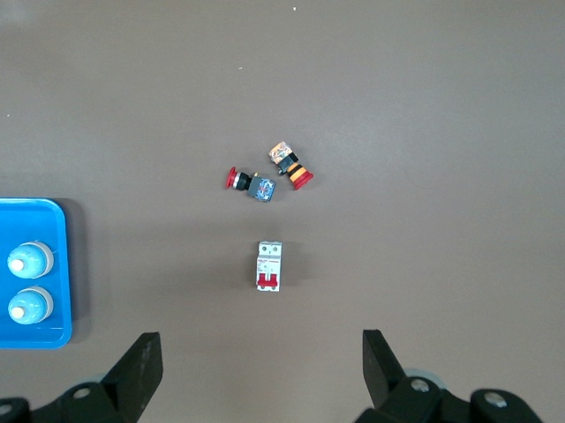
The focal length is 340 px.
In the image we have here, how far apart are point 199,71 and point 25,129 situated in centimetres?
31.8

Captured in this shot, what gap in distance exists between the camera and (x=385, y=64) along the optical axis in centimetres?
55.2

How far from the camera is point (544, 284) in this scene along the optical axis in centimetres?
58.3

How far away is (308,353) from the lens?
1.999 ft

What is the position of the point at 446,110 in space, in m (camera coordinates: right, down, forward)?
(0.266, -0.168, 0.557)

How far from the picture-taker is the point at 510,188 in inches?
22.35

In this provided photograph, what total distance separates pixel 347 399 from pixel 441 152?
1.536ft

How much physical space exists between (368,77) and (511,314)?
1.563 feet

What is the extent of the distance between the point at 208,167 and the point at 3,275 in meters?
0.42

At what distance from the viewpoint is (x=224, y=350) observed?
612 millimetres

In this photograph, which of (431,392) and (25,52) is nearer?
(431,392)

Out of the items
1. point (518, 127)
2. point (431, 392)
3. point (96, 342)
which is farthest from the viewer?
point (96, 342)

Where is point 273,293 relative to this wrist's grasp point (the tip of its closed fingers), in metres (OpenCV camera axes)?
(-0.009, 0.082, 0.435)

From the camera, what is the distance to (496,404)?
3.66 inches

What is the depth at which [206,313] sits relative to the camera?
0.61 m

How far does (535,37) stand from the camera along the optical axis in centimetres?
54.0

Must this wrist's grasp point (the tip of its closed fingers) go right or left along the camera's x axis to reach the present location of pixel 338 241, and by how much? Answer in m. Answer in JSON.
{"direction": "right", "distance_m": 0.103}

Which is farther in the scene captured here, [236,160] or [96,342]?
[96,342]

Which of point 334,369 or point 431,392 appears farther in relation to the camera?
point 334,369

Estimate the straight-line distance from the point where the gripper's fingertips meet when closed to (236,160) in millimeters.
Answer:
443

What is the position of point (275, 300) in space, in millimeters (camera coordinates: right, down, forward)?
(-15, 153, 600)

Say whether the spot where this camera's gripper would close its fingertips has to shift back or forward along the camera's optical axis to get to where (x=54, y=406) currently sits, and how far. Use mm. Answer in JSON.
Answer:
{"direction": "back", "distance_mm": 63}

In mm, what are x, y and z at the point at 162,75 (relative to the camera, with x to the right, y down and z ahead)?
(-201, -228, 563)

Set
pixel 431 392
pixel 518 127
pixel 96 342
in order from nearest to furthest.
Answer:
pixel 431 392 < pixel 518 127 < pixel 96 342

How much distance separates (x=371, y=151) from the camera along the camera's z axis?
0.57m

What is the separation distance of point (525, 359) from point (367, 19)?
0.64 m

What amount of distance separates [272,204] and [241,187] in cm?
6.2
